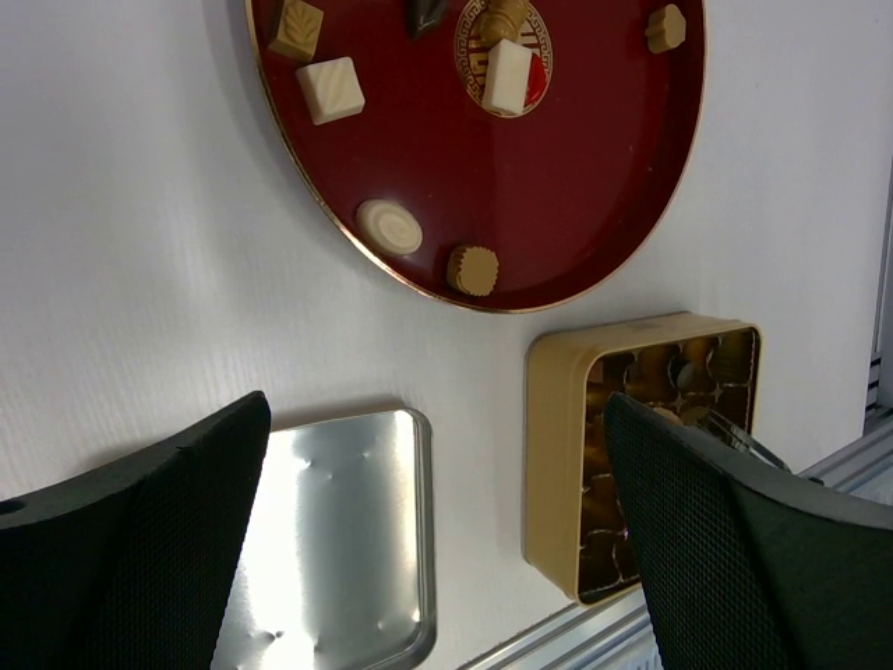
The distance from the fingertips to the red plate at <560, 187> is 0.251 metres.
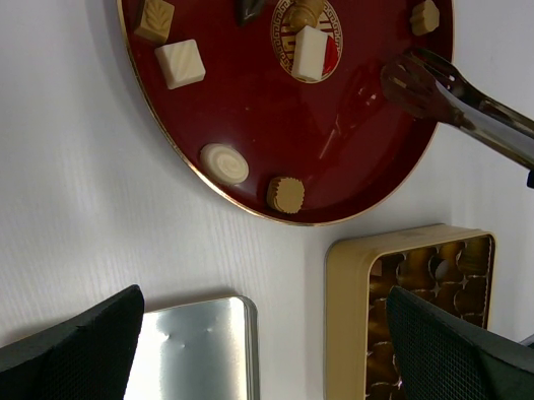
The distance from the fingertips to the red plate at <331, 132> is 0.237 metres.
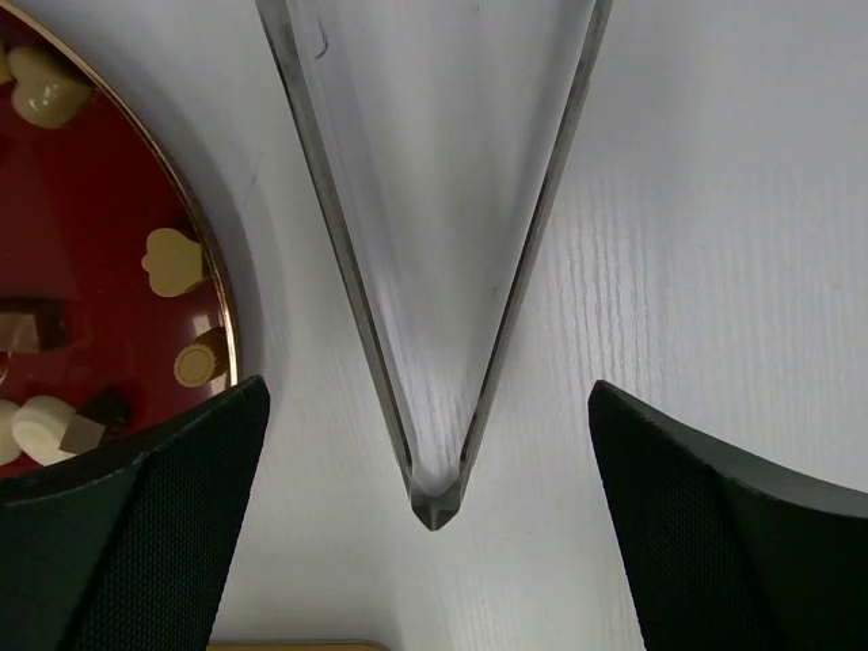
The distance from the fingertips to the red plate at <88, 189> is 0.175 metres.
